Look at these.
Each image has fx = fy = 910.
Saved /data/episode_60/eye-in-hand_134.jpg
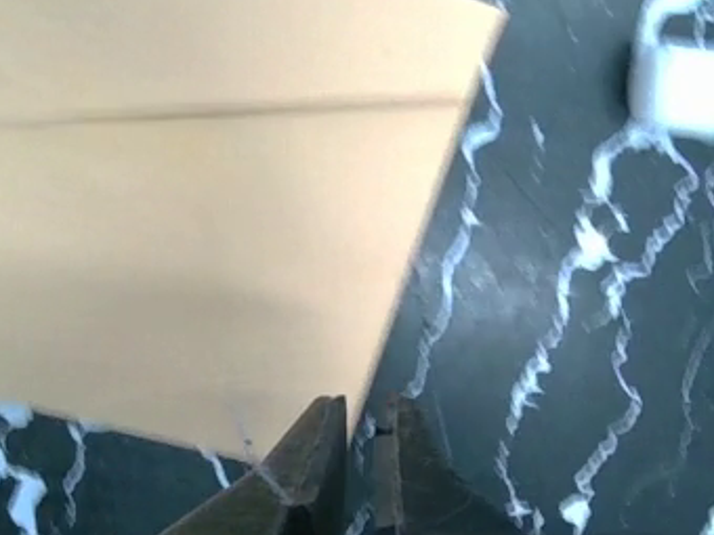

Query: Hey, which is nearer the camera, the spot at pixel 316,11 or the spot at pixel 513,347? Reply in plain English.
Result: It looks like the spot at pixel 316,11 is nearer.
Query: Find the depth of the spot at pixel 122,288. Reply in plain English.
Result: Around 19.3 centimeters.
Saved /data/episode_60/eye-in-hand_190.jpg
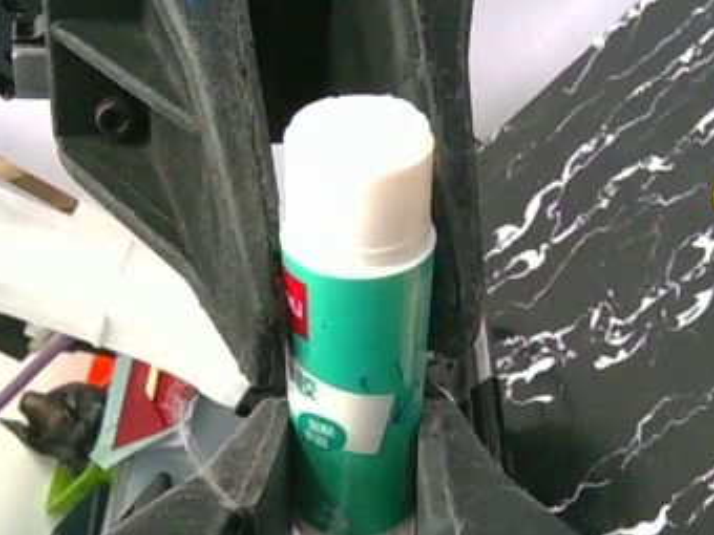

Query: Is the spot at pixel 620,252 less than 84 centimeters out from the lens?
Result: yes
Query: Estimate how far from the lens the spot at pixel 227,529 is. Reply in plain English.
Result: 8.9 centimeters, roughly.
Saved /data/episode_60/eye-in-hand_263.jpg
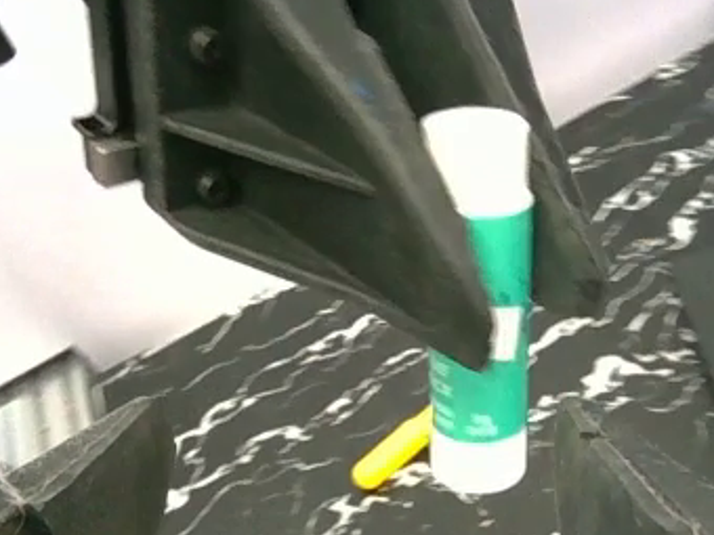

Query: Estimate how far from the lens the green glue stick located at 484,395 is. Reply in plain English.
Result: That's 17.1 centimeters.
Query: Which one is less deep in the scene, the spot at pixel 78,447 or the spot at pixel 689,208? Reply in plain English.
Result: The spot at pixel 78,447.
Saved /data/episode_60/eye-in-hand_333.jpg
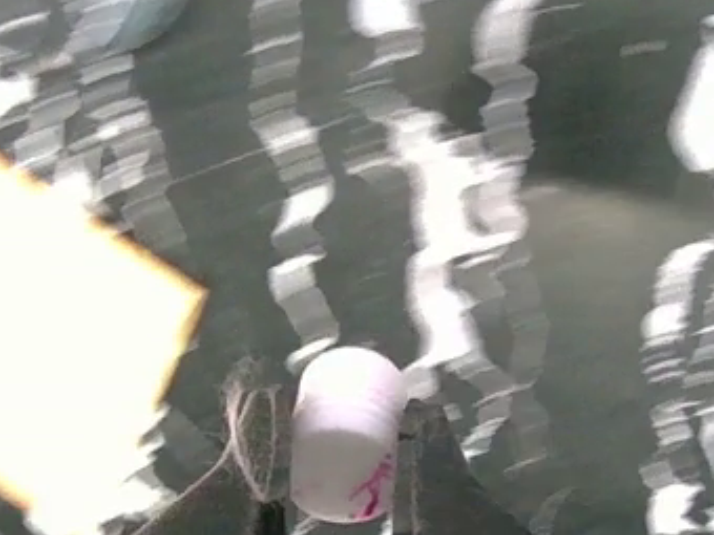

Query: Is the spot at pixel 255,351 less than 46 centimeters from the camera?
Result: yes
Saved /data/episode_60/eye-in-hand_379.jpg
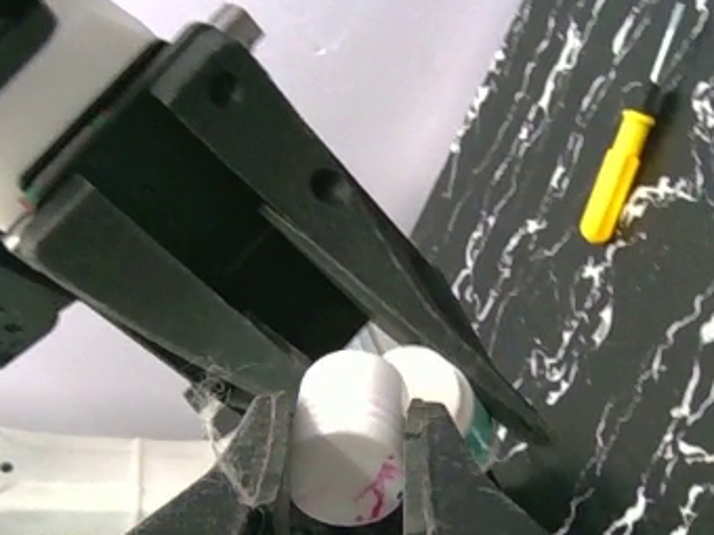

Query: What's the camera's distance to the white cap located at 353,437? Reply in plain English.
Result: About 13.3 centimeters from the camera.
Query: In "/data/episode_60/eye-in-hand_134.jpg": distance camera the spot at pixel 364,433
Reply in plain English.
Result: Roughly 21.1 centimeters from the viewpoint.
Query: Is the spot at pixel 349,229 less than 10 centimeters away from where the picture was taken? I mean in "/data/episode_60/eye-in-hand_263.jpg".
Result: no
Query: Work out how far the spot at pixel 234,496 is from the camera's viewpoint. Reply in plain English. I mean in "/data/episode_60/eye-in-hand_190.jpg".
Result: I'd say 9.8 centimeters.
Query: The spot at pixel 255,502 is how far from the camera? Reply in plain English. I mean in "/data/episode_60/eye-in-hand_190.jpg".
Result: About 10.1 centimeters from the camera.
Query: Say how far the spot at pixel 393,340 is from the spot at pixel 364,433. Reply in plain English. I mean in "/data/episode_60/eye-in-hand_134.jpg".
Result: Straight line: 2.4 centimeters.
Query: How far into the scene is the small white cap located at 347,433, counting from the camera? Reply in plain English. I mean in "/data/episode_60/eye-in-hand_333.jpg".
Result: Its depth is about 13.2 centimeters.
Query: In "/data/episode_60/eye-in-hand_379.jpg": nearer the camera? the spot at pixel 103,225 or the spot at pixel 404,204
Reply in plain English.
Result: The spot at pixel 103,225 is closer.
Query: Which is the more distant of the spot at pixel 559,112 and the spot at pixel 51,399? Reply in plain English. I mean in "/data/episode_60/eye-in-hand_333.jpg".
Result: It would be the spot at pixel 51,399.
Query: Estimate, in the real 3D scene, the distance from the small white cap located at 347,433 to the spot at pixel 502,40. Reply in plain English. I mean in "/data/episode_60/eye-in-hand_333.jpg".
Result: Roughly 9.5 centimeters in a straight line.
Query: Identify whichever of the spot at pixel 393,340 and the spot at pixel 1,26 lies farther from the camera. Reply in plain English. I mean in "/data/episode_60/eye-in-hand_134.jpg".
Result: The spot at pixel 393,340, it's more distant.
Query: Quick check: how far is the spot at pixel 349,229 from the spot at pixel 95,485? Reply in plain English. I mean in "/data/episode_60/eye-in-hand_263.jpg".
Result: Close to 7.4 centimeters.
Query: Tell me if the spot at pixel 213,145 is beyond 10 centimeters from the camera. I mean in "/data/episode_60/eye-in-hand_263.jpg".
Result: yes
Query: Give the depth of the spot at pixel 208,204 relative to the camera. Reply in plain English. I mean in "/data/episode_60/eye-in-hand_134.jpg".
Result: Roughly 19.0 centimeters.
